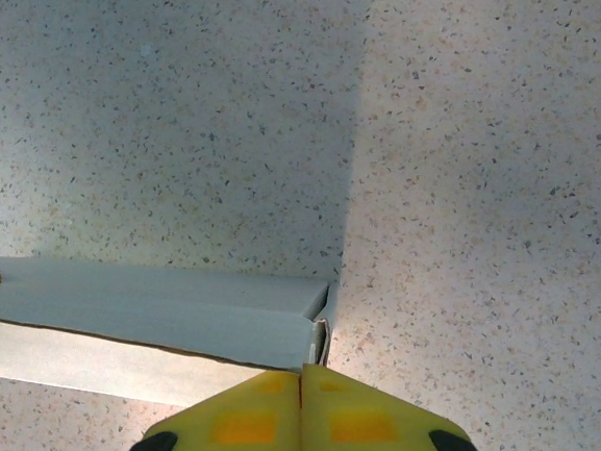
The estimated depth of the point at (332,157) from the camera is 23.8 centimetres.
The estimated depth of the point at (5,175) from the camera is 26.7 centimetres.
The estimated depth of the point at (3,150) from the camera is 26.9 centimetres.
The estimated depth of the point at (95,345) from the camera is 9.9 centimetres.
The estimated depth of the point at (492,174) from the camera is 22.5 centimetres.
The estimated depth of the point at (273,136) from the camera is 24.3 centimetres.
